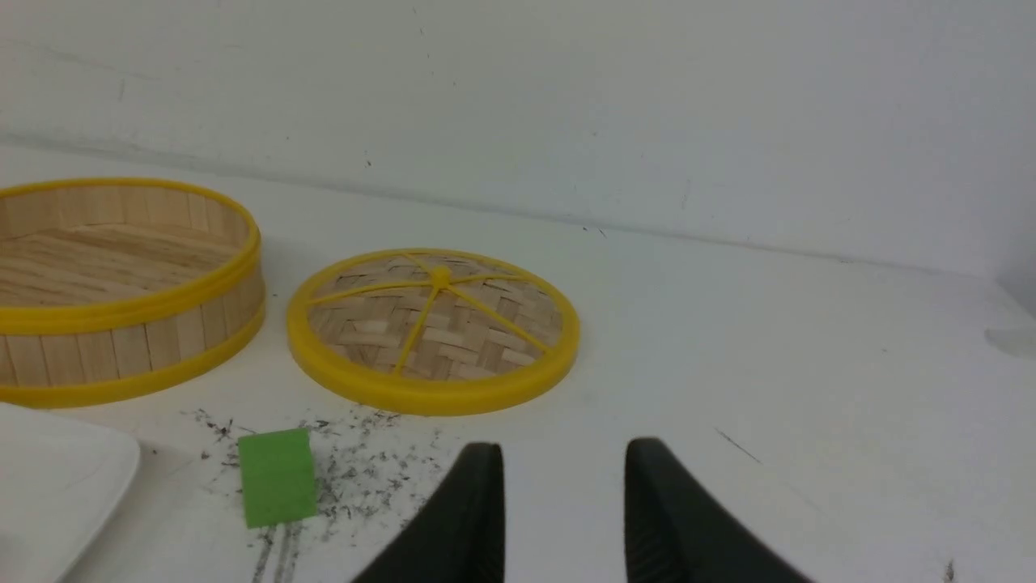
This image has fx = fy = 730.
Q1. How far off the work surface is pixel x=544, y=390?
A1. around 0.0 centimetres

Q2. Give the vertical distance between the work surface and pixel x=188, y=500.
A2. around 0.0 centimetres

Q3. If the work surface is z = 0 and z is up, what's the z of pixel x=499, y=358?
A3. around 2.2 centimetres

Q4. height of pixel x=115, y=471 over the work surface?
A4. around 2.0 centimetres

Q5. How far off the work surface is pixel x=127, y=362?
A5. around 2.6 centimetres

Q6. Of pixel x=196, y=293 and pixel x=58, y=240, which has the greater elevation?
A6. pixel x=196, y=293

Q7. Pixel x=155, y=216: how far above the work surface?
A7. around 4.0 centimetres

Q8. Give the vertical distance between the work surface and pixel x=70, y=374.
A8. around 2.5 centimetres

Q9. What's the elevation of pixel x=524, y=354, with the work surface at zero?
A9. around 2.1 centimetres

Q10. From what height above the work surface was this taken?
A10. around 30.0 centimetres

